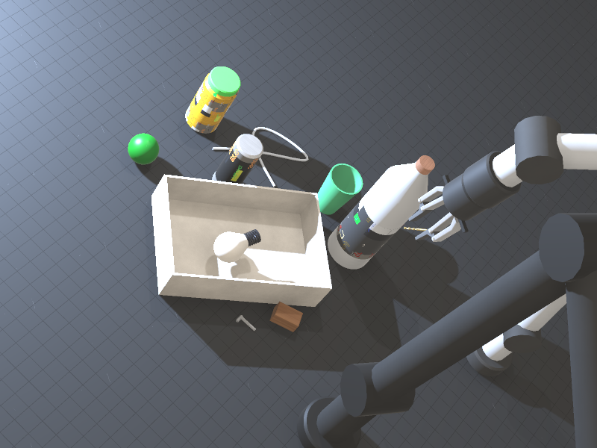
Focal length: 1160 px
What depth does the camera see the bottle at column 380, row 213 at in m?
2.06 m
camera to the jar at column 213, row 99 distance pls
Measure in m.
2.13 m
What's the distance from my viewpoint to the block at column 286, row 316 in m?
2.06 m
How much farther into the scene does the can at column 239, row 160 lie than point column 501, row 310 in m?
0.56 m
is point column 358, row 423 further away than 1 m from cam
yes
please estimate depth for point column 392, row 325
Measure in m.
2.18 m
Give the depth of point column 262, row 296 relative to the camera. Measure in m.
2.06 m
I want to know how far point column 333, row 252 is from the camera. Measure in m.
2.19 m
